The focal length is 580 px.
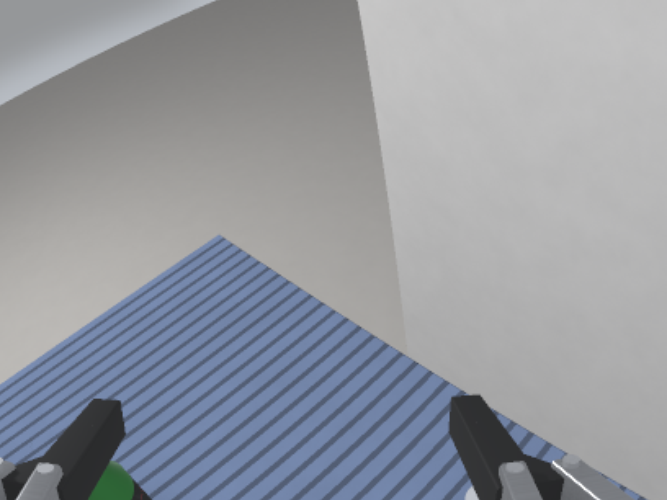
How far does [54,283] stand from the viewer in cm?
205.6

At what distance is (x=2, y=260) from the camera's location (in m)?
2.238

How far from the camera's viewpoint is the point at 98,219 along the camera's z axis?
2344mm

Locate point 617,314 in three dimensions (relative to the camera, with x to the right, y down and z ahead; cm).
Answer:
(39.2, 9.4, 73.7)

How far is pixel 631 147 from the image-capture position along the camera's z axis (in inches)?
22.95

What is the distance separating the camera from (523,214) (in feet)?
2.530

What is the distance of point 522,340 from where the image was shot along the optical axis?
0.930m

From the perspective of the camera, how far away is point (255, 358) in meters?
0.573

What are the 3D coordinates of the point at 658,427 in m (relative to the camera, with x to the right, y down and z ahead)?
(0.507, 0.284, 0.785)

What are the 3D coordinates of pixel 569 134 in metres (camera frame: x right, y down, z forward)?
(0.281, -0.133, 0.639)

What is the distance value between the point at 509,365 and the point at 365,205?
118.7cm

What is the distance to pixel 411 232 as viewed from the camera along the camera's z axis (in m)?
0.994

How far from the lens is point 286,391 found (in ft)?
1.760
